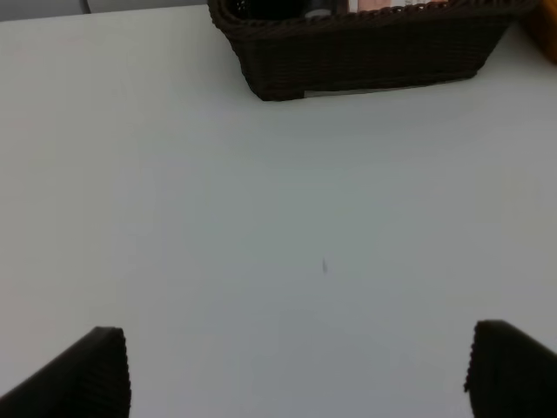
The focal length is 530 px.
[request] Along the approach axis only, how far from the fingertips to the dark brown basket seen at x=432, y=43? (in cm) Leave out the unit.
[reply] 40.2
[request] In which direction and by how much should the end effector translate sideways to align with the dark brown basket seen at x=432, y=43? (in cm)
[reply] right 13.4
